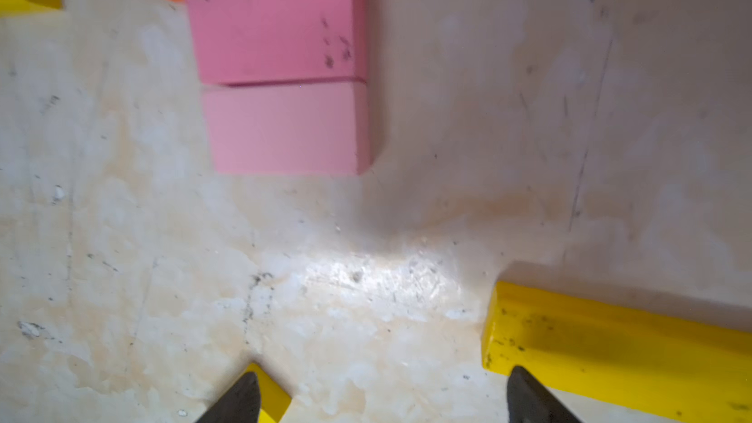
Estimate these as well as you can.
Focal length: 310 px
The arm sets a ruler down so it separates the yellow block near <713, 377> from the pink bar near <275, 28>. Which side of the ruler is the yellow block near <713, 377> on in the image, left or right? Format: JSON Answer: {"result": "right"}
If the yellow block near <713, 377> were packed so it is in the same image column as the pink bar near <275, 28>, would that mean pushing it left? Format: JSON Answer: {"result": "yes"}
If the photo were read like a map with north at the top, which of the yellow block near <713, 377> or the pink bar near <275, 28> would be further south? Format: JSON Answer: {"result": "the yellow block"}
